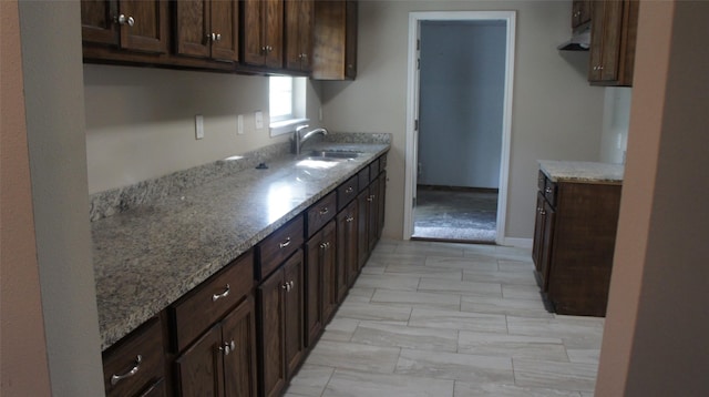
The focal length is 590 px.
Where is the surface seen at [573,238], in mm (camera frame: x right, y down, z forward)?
(1330, 246, 3590)

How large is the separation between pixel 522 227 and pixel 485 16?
6.09 feet

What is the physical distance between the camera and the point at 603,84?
11.9 feet

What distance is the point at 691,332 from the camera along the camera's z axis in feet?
2.97

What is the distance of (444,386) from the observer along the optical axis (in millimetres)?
2766

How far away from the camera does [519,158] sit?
16.9ft

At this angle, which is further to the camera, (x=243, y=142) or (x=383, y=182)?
(x=383, y=182)

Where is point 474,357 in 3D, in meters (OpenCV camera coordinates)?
(0.63, 0.83, 3.07)

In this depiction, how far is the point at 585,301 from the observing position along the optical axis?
3.66m

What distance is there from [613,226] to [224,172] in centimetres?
229

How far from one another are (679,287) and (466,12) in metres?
4.46

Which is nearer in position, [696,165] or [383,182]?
[696,165]

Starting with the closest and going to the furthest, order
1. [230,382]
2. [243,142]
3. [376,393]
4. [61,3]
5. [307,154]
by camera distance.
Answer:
[61,3], [230,382], [376,393], [243,142], [307,154]

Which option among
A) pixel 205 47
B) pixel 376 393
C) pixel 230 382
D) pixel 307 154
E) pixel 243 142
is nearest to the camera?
pixel 230 382

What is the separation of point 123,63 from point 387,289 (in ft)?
8.47

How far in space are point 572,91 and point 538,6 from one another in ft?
2.49

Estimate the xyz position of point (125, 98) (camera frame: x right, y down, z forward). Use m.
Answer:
(-0.90, -0.39, 2.31)

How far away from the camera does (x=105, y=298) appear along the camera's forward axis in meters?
1.37

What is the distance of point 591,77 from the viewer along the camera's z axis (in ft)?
12.5

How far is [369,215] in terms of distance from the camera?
14.9 feet

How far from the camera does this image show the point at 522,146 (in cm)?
512

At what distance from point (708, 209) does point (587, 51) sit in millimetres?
4377

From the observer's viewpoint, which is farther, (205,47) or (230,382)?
(205,47)
